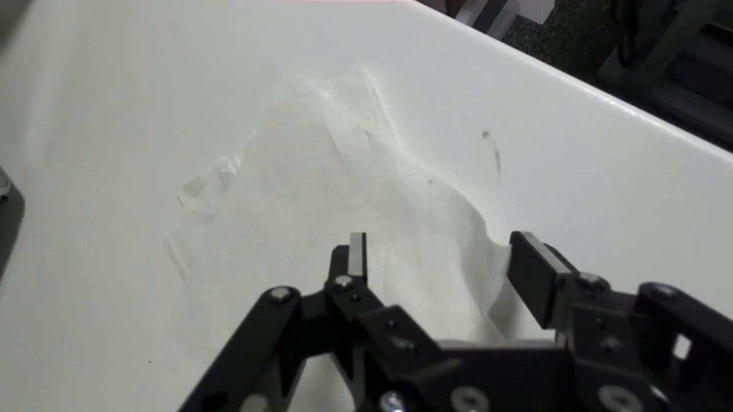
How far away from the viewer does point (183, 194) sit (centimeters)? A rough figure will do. 27
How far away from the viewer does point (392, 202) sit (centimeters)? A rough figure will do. 20
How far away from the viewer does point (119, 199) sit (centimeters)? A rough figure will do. 30
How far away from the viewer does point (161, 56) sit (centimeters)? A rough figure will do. 28
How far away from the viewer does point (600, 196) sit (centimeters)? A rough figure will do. 16
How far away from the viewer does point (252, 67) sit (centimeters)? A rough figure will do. 24
